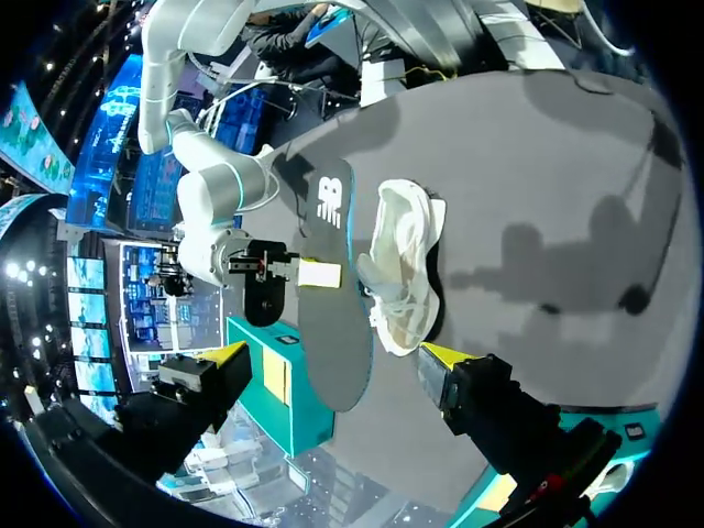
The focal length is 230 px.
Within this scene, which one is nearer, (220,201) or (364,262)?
(364,262)

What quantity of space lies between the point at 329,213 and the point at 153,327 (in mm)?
6168

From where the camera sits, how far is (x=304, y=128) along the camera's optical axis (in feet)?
6.51

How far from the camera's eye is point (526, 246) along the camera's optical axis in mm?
275

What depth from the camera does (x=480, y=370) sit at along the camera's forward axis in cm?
6.4

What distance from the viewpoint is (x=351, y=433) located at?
1.563 ft

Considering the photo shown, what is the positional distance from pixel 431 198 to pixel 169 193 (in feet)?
7.71

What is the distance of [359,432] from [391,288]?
1.375 ft

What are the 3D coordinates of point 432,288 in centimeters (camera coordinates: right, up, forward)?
(15.4, -4.4, 38.3)

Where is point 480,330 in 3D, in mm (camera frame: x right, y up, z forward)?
(219, -109, 319)

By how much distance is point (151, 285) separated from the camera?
3998 mm

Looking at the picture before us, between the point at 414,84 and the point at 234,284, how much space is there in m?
0.92

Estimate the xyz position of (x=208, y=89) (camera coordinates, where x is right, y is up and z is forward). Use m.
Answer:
(-1.363, 1.743, 1.544)

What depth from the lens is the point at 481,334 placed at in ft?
1.04

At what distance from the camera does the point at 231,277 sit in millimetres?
281

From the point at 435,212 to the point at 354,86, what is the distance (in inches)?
66.97

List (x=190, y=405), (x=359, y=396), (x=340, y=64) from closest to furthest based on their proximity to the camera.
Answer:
1. (x=190, y=405)
2. (x=359, y=396)
3. (x=340, y=64)

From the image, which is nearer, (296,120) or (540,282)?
(540,282)

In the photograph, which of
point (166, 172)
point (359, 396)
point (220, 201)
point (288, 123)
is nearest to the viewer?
point (359, 396)

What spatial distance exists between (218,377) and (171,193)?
243.8 cm

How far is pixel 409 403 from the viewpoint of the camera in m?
0.39

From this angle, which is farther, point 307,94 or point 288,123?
point 288,123

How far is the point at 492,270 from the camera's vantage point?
1.028 feet
